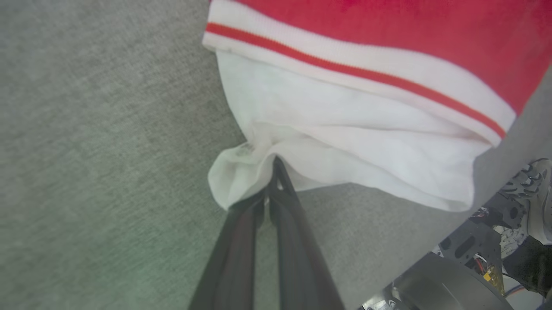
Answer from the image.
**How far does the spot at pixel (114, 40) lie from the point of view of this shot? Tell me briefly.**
The camera is separated from the spot at pixel (114, 40) by 7.3 centimeters.

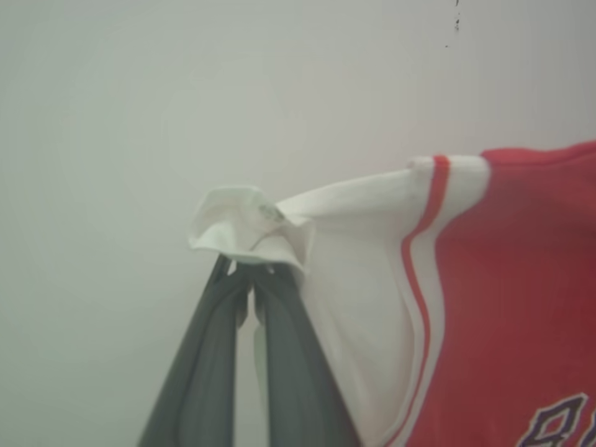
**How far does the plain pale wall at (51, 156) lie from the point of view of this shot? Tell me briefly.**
The camera is separated from the plain pale wall at (51, 156) by 25.9 centimeters.

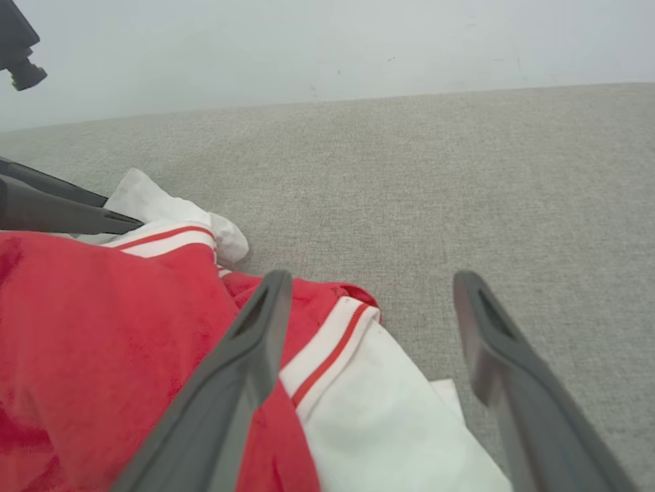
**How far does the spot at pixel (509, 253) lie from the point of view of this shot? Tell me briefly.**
The camera is separated from the spot at pixel (509, 253) by 21.7 centimeters.

